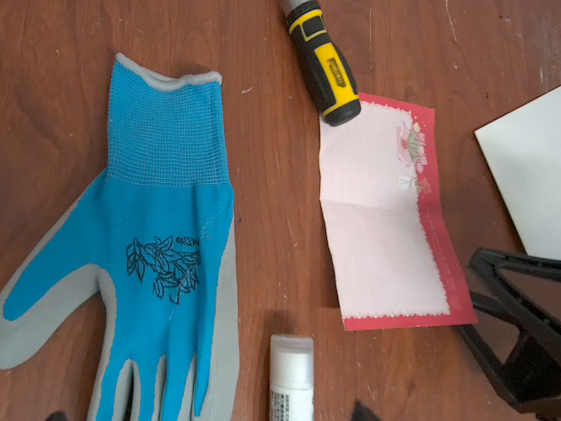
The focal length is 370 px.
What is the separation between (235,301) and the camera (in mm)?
214

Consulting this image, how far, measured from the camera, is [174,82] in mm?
220

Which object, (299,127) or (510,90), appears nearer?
(299,127)

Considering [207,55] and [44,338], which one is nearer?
[44,338]

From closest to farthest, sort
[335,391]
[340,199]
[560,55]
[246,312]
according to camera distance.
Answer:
[246,312], [335,391], [340,199], [560,55]

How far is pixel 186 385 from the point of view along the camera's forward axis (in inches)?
7.31

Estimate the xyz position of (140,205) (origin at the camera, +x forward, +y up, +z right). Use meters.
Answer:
(0.194, 0.002, -0.077)

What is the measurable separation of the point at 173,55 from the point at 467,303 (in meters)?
0.28

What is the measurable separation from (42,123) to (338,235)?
203 millimetres

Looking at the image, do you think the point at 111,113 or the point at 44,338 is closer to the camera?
the point at 44,338

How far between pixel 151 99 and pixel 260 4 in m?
0.12

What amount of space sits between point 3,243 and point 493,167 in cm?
40.4

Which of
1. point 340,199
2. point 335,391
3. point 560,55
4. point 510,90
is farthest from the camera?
point 560,55

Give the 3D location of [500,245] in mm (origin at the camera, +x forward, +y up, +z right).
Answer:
(382, -30, 192)

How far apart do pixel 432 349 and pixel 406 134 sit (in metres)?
0.16

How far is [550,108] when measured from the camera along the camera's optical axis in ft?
1.53

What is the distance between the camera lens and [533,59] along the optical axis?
469mm

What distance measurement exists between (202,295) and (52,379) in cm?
8.4

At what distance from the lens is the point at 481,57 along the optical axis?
41.8 cm

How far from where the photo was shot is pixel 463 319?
0.31 metres

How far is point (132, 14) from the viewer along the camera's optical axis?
0.728 ft

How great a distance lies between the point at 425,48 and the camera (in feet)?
1.23

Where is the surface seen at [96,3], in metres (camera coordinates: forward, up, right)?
(0.211, 0.117, -0.111)
